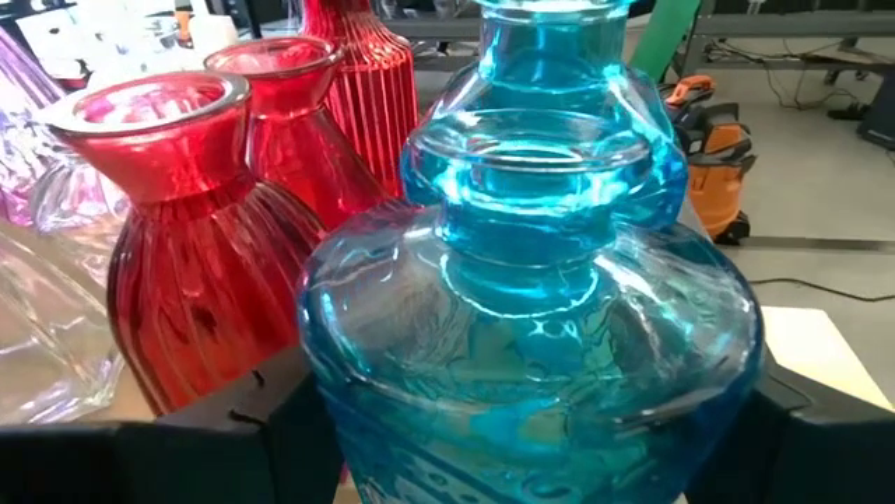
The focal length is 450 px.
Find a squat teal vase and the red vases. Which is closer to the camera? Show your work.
Squat teal vase: at (532, 322), depth ≈ 6.6 cm
Red vases: at (167, 240), depth ≈ 9.3 cm
Compare the depths: 6.6 < 9.3
Closer: squat teal vase
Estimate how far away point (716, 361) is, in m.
0.063
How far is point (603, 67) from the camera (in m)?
0.102
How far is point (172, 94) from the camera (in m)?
0.098
